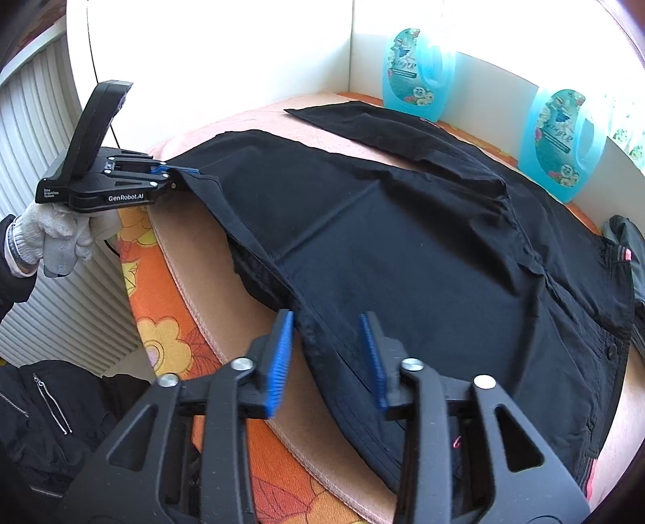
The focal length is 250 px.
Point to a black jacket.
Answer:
[40, 423]

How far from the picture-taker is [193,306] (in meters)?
0.167

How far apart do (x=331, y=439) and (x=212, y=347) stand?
0.097 m

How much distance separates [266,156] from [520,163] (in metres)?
0.466

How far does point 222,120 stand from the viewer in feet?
1.401

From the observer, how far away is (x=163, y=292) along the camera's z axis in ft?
0.574

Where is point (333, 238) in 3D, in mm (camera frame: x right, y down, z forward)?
(8, -15, 207)

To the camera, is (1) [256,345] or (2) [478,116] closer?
(1) [256,345]

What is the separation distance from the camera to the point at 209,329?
0.156 meters

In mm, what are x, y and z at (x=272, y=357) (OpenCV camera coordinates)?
(-18, 36, 83)

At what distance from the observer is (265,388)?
0.231 feet

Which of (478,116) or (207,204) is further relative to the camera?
(478,116)

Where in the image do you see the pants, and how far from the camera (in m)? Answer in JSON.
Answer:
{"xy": [403, 242], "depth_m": 0.208}

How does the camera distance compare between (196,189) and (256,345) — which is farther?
(196,189)

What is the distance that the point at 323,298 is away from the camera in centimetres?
17.2

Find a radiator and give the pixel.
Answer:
(40, 121)

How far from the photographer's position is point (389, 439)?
0.110m

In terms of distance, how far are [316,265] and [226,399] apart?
0.447ft

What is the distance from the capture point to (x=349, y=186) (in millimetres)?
254

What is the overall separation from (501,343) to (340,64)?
0.727m

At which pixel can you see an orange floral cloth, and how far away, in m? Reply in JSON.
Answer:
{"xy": [161, 331], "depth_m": 0.153}
